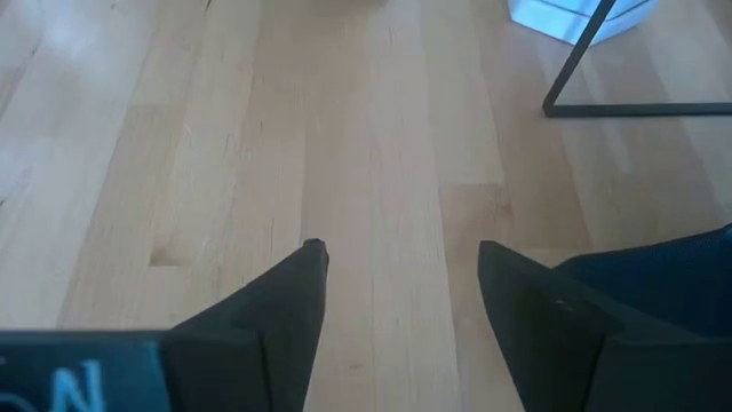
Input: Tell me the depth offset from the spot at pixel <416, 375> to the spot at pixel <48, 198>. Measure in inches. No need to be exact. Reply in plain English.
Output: Along the viewing axis, the spot at pixel <48, 198> lies beyond the spot at pixel <416, 375> by 2 inches.
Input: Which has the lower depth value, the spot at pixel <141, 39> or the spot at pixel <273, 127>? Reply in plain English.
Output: Weighing the spot at pixel <141, 39> against the spot at pixel <273, 127> for camera distance, the nearer is the spot at pixel <273, 127>.
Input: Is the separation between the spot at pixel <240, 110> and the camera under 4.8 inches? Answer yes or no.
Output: No
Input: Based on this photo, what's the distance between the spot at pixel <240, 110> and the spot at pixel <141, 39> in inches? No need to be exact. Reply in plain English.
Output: Measured point to point, the spot at pixel <240, 110> and the spot at pixel <141, 39> are 5 inches apart.
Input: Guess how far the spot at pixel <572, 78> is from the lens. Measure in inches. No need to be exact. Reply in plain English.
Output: From the viewpoint of this photo, the spot at pixel <572, 78> is 12 inches away.
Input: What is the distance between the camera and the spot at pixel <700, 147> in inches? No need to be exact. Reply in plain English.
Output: In camera coordinates, the spot at pixel <700, 147> has a depth of 11 inches.
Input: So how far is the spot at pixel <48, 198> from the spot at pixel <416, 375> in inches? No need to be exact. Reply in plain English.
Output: In the real scene, the spot at pixel <48, 198> and the spot at pixel <416, 375> are separated by 11 inches, point to point.
